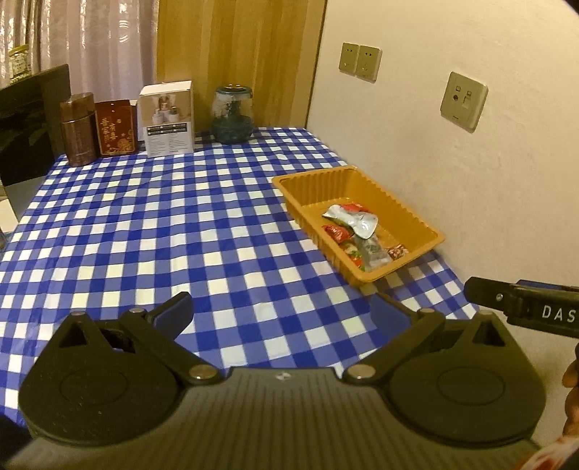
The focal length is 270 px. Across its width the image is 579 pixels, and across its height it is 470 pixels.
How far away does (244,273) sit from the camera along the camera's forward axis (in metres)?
0.397

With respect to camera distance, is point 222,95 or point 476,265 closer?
point 476,265

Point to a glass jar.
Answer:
(232,115)

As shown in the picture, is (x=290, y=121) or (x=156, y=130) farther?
(x=290, y=121)

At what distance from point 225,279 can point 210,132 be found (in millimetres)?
580

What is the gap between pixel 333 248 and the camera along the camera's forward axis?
367mm

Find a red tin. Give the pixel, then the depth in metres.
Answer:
(116, 127), 0.591 metres

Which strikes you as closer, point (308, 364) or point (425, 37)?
point (308, 364)

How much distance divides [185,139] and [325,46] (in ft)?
1.721

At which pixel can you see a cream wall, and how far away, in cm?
(452,174), 41.9 cm

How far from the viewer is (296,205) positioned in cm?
43.8

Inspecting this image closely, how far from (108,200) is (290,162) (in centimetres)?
45.9

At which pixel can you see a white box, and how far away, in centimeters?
(167,118), 60.3 centimeters

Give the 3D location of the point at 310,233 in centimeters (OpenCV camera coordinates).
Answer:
(4.9, 0.9, 45.7)

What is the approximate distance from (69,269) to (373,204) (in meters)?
0.587

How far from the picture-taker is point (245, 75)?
2.388 feet

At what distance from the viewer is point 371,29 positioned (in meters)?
0.512

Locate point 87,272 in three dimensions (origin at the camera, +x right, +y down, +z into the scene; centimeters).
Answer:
(-31.3, 7.0, 34.9)

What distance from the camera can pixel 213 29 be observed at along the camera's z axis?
0.596 meters

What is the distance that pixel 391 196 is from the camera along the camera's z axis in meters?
0.498

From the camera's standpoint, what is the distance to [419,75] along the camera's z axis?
0.433 metres

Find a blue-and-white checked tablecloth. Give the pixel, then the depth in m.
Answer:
[152,231], 0.445 m

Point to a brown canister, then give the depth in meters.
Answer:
(78, 128), 0.532 meters
